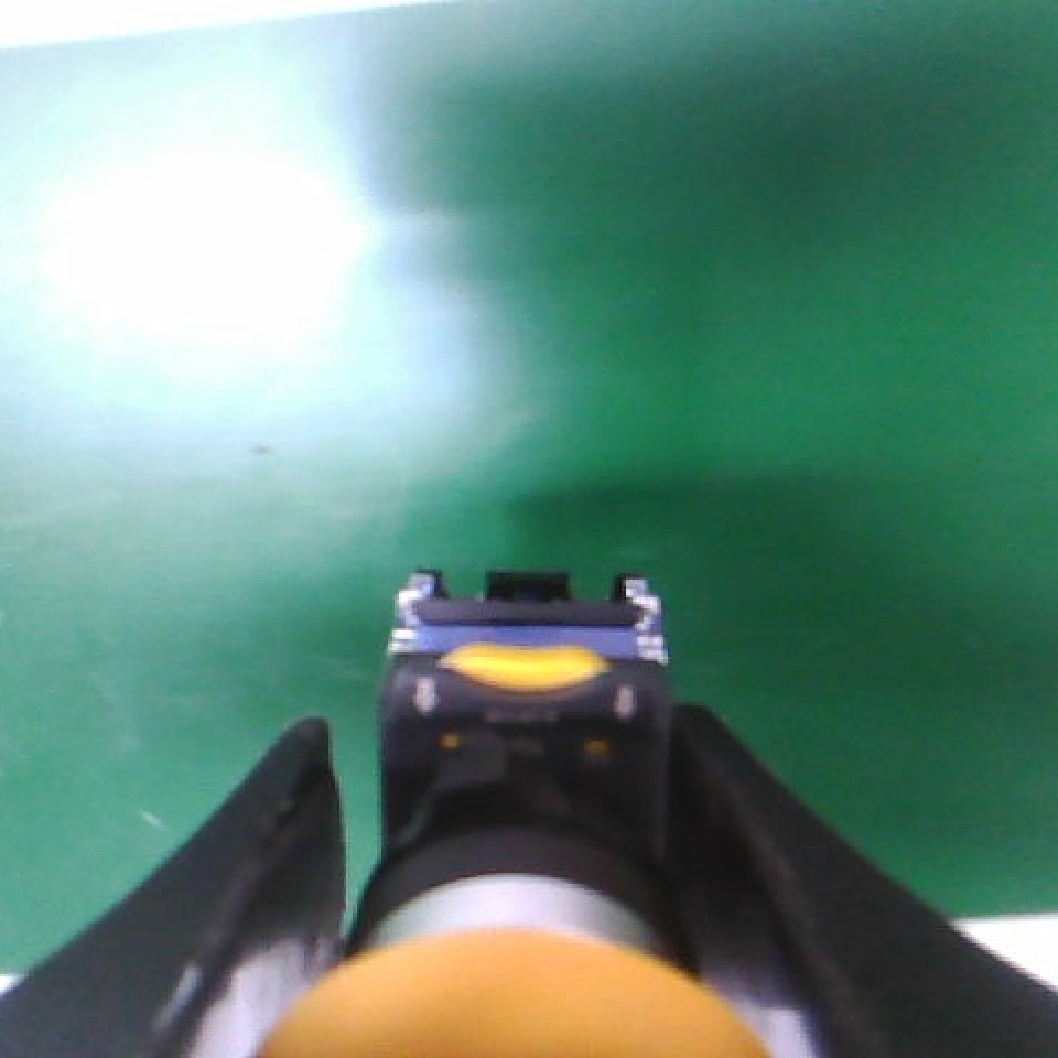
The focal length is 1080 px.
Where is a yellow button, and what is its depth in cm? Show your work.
Location: (527, 671)
Edges: (441, 666), (607, 670)
Size in the image = √((607 - 441)² + (670 - 666)²) = 166 px
Real size ≈ 1.6 cm
Distance = focal length × real size / size in the image = 1080 × 1.6 / 166 = 10.4 cm
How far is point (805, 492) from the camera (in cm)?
16.1
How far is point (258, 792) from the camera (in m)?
0.095
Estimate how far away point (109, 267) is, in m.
0.154
